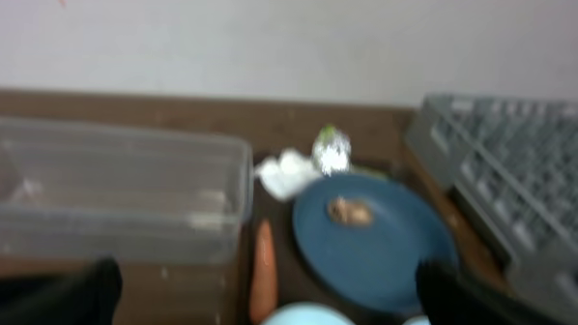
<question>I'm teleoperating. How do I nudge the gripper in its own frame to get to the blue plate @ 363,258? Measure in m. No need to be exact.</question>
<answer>right by 0.12, down by 0.22 and forward by 0.24</answer>
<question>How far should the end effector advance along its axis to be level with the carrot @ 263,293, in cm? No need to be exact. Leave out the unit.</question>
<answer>16</answer>
